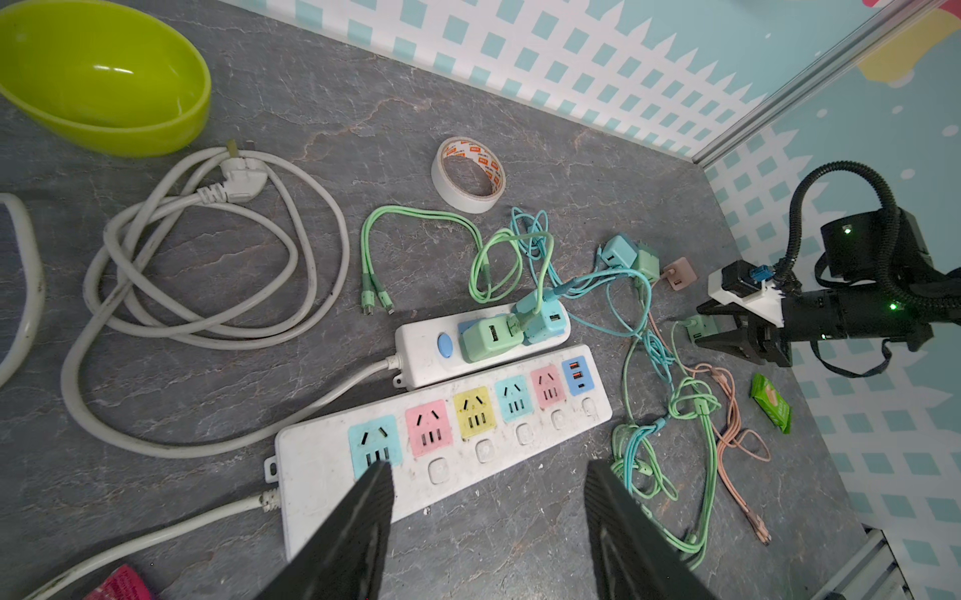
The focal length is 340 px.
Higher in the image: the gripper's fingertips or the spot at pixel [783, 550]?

the gripper's fingertips

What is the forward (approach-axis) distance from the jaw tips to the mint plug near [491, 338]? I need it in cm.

16.0

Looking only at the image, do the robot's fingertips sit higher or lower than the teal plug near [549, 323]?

lower

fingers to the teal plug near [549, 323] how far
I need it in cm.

21.3

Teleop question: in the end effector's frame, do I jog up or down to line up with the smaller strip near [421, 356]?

down

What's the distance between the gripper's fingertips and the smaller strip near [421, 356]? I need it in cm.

19.3

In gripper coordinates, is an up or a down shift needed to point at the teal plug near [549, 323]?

down

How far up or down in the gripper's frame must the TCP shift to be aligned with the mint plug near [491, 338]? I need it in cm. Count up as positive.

-6.4

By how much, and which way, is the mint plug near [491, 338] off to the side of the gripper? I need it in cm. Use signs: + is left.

-0.6

